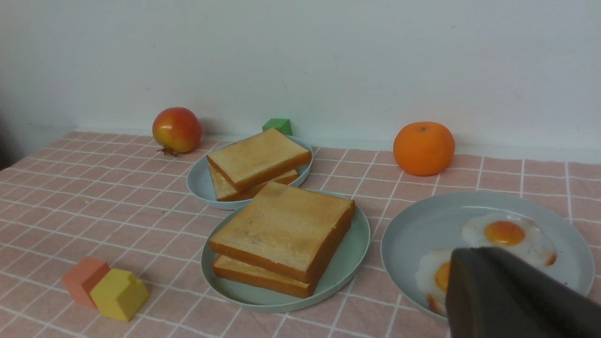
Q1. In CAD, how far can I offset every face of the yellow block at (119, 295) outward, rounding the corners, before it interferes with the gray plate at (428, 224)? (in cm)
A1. 24

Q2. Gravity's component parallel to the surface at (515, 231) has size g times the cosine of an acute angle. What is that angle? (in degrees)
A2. 80

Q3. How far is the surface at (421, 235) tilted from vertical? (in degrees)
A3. 89

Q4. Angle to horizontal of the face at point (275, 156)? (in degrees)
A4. 2

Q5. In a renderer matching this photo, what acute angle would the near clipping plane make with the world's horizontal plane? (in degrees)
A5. 60

